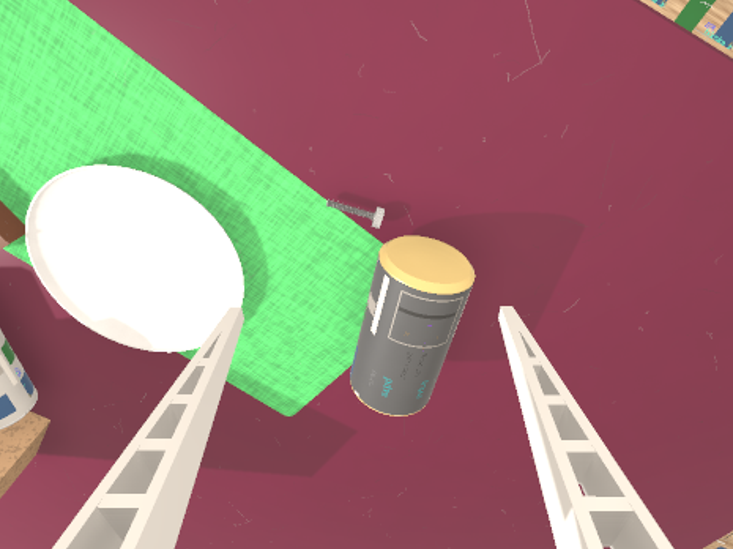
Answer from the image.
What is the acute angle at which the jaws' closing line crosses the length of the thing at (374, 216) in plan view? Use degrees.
18
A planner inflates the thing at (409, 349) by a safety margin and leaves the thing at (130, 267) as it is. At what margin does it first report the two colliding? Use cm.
10
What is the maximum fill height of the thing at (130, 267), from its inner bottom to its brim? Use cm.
1
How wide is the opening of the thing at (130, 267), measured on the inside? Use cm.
16
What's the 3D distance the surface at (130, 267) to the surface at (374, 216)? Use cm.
20
